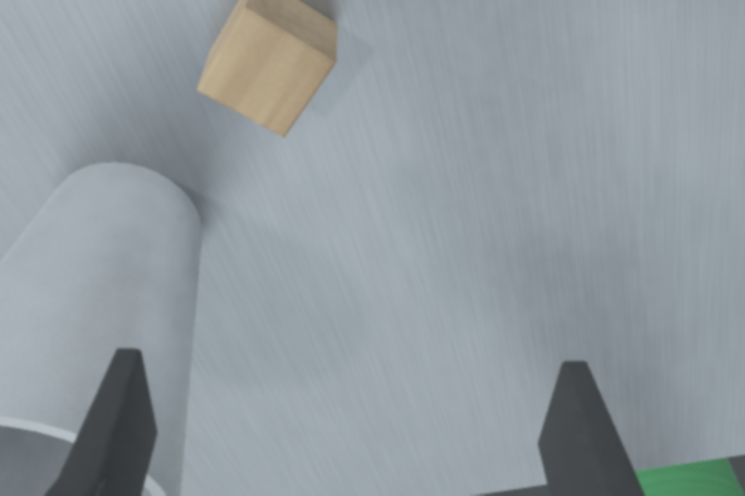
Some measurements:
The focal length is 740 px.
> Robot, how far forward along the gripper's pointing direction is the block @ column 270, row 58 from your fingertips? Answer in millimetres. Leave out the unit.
96
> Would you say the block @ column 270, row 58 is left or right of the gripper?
left
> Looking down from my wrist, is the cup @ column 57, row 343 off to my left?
yes
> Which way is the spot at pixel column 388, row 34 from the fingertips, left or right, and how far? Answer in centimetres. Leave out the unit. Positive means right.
+1.1
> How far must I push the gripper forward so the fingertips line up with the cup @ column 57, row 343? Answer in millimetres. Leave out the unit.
36
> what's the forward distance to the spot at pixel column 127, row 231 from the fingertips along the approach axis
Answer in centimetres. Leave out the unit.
8.6
